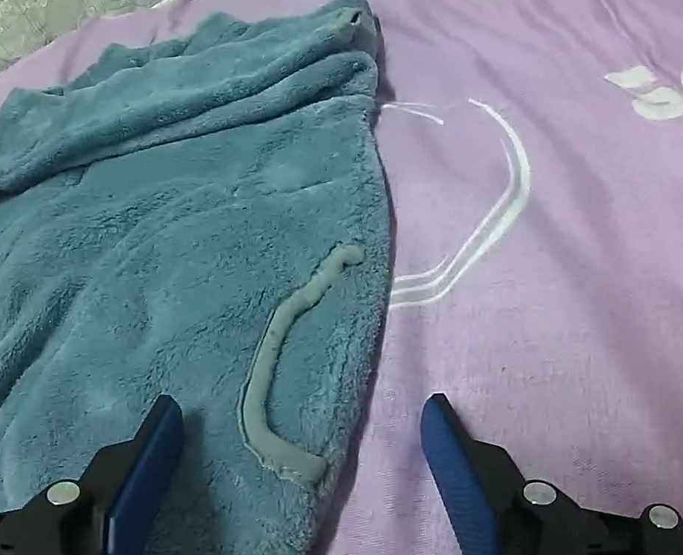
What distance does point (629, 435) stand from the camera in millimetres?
101

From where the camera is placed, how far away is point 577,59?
22.3 cm

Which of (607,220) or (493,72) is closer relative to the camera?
(607,220)

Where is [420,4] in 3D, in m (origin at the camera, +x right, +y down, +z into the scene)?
(0.064, -0.207, 0.300)

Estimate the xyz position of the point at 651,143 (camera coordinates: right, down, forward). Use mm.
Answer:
(144, -62, 169)

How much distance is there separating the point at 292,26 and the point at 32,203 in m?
0.22

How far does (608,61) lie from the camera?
0.22m

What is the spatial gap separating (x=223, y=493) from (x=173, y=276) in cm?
8.2

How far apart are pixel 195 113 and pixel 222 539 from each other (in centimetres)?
21.8

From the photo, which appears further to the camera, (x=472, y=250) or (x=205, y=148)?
(x=205, y=148)

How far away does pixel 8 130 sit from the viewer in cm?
29.9

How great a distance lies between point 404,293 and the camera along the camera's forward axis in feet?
0.49

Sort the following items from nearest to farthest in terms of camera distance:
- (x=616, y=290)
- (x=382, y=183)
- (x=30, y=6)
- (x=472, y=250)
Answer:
1. (x=616, y=290)
2. (x=472, y=250)
3. (x=382, y=183)
4. (x=30, y=6)

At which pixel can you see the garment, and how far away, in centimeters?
(153, 243), 16.8 centimeters

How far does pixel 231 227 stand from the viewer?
0.17 meters

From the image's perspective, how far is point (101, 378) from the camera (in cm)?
13.1

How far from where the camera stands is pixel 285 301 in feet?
0.47

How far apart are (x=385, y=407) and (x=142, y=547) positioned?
7.5 centimetres
